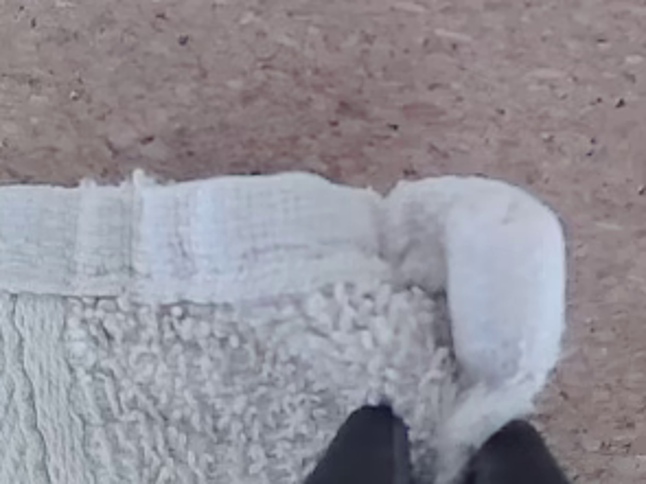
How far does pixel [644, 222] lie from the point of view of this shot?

10.1 cm

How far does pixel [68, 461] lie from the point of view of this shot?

10.6 cm

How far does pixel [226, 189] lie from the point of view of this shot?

10.3 cm

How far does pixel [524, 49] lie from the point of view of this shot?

10.2 cm

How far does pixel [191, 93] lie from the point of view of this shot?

10.5 cm

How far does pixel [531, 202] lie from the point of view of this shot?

10.0 cm

